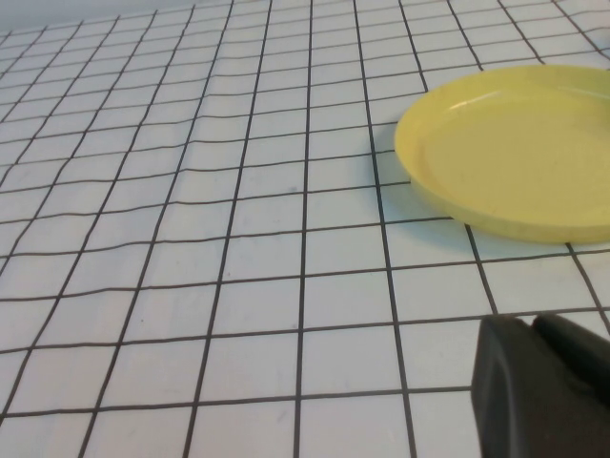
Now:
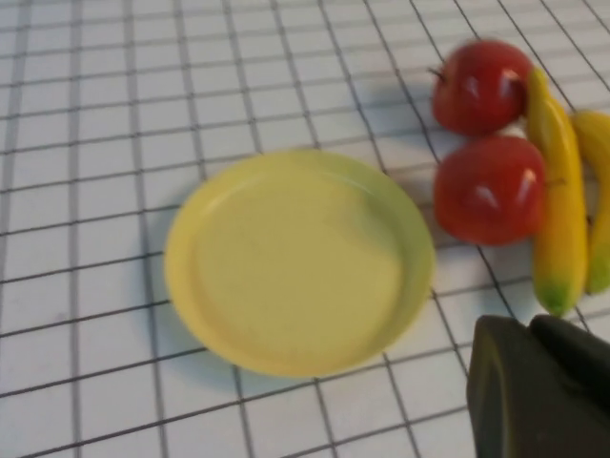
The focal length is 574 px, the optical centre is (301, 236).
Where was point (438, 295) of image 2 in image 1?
out of view
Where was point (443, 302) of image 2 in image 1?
out of view
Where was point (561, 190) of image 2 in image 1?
out of view
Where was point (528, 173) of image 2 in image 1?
out of view
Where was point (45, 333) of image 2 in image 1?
[277, 200]
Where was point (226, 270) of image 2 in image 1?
[455, 161]
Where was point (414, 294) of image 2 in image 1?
out of view
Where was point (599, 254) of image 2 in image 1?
out of view
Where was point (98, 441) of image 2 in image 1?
[324, 277]
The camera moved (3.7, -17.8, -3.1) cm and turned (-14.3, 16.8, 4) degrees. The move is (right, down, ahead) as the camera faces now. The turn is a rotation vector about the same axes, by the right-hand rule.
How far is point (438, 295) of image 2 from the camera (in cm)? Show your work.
Match in image 1: out of view, so can't triangulate
Estimated depth ≈ 41.1 cm
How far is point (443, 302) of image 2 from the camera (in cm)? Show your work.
Match in image 1: out of view, so can't triangulate
Estimated depth ≈ 40.8 cm
